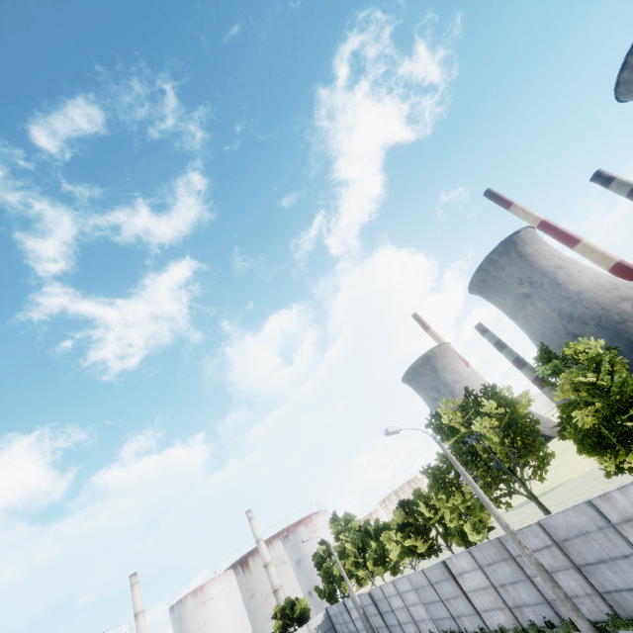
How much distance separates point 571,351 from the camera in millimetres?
13891

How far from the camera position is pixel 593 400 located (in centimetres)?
1246

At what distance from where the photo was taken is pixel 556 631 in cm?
1422

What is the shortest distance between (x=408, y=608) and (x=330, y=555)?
80.8 feet

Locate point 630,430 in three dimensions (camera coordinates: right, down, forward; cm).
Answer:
(1181, 430, 1191)

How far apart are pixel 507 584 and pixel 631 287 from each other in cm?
8596

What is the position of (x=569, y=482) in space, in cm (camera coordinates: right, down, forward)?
(2902, 1902, 3634)

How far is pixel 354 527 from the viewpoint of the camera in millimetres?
36906

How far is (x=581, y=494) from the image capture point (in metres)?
29.6

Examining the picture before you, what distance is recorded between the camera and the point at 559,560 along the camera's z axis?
1370 cm

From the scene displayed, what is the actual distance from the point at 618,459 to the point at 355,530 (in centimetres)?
3136

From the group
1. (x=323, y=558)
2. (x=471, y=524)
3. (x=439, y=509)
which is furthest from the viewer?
(x=323, y=558)

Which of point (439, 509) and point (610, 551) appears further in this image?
point (439, 509)

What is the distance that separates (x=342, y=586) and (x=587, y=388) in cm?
3433

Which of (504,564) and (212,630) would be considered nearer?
(504,564)

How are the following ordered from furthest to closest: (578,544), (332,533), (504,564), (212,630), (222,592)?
(222,592) → (212,630) → (332,533) → (504,564) → (578,544)

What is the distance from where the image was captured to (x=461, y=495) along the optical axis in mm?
18547

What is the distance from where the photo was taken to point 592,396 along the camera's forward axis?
547 inches

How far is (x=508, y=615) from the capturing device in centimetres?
1664

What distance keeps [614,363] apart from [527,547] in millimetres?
8592

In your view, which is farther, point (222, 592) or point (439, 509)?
point (222, 592)

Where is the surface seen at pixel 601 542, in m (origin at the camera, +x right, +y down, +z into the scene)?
(10.97, 8.69, 12.17)

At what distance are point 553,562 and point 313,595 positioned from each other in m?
72.6
